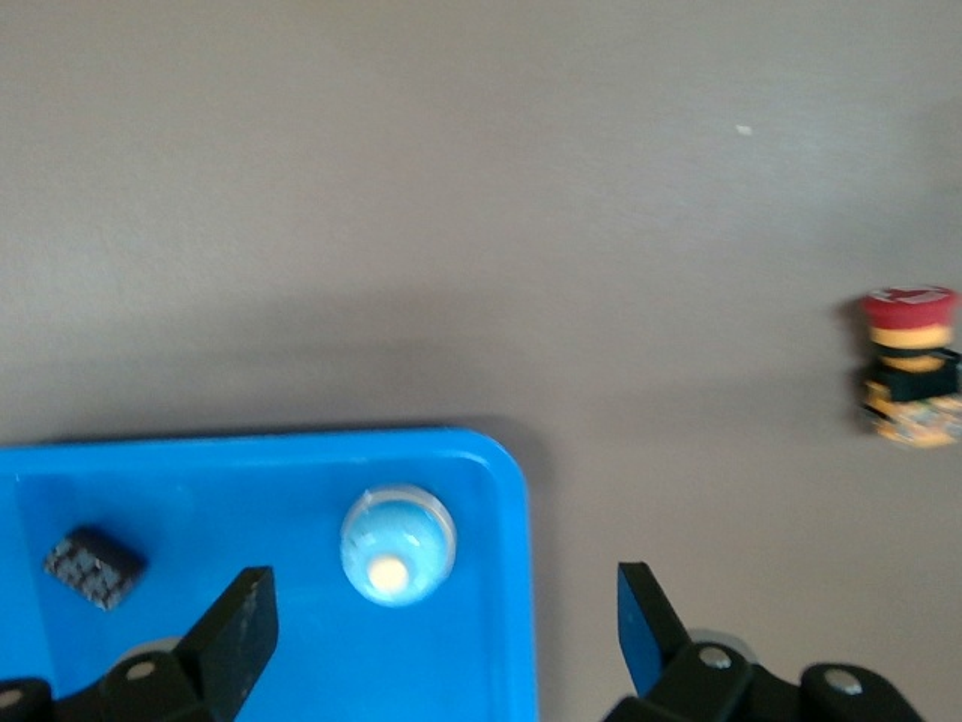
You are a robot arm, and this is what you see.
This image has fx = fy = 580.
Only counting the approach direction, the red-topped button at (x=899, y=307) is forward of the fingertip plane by 12.4 centimeters.
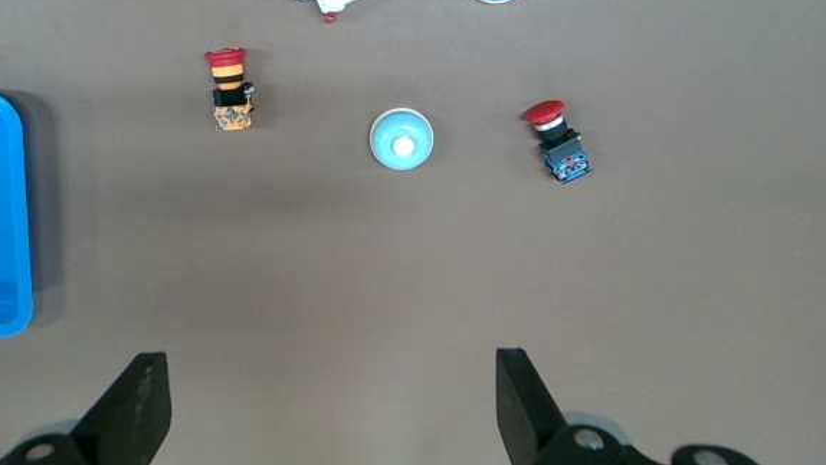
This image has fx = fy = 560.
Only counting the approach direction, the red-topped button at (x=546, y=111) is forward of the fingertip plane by 38.1 centimeters.
